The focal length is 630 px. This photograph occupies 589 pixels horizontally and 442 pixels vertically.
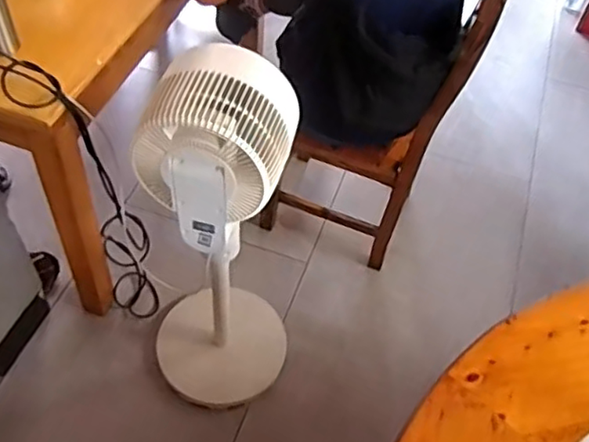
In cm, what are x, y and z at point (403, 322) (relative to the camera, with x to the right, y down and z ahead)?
(30.6, 28.4, 175.6)

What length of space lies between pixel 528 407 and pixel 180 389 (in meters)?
0.982

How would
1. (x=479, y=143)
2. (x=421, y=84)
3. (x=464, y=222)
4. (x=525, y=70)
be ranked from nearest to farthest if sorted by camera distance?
(x=421, y=84)
(x=464, y=222)
(x=479, y=143)
(x=525, y=70)

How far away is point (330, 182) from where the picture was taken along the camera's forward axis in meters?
2.097

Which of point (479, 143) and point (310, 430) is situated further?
point (479, 143)

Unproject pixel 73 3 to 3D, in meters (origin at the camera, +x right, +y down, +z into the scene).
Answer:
(-0.473, -0.465, 1.342)

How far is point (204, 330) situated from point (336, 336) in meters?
0.373

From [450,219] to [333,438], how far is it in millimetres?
847

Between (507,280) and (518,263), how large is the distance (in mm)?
63

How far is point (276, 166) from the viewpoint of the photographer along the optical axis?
108.7 cm

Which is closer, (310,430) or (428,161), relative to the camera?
(310,430)

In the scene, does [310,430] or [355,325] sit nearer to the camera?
[310,430]

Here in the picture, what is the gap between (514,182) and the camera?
2049 millimetres

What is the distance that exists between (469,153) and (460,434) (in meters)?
1.622

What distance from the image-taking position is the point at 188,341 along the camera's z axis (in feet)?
5.383

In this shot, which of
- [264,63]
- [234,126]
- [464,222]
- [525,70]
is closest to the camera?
[234,126]

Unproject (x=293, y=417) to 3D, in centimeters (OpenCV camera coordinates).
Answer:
(-0.3, 49.7, 159.0)

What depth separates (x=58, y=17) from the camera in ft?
4.288

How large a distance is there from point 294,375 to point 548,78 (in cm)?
167.8

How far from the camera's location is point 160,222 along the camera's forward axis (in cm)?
201.4

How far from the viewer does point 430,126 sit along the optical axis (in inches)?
57.12

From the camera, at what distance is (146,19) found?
4.355ft

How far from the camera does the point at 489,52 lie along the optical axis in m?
2.768
